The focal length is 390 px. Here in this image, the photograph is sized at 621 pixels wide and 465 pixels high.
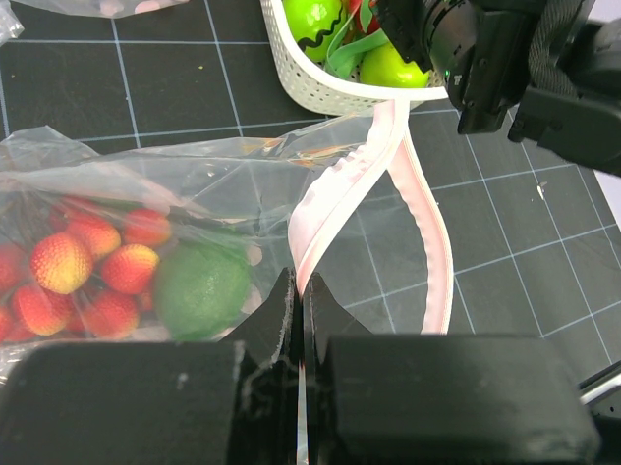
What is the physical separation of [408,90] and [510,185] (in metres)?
0.245

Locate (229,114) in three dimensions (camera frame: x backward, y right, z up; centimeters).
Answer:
(-41.6, -8.8, 12.8)

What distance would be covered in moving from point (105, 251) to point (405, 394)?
0.322m

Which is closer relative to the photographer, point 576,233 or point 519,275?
point 519,275

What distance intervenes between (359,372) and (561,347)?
575mm

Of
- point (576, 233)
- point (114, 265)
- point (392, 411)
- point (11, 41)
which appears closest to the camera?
point (392, 411)

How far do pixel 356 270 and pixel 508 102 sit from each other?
9.10 inches

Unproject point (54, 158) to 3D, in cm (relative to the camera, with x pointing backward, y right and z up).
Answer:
(-33.0, -22.1, 6.4)

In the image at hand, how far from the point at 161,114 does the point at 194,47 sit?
9.4cm

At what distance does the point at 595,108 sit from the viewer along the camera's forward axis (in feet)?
0.587

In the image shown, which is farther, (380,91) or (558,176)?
(558,176)

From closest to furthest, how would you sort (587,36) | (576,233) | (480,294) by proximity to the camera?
1. (587,36)
2. (480,294)
3. (576,233)

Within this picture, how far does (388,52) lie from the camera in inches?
16.67

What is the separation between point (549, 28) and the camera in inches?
7.38

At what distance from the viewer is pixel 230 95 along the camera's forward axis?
1.387ft

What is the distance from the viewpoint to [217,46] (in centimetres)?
43.4

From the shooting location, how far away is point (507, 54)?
20.9 cm

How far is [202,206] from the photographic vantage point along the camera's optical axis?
0.359 meters

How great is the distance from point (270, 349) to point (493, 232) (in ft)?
1.626

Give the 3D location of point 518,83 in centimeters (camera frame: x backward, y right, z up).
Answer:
(-22.5, 12.2, 8.8)

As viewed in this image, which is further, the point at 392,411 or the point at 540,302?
the point at 540,302

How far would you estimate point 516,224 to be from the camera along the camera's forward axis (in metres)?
0.524

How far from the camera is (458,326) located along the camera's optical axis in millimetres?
445
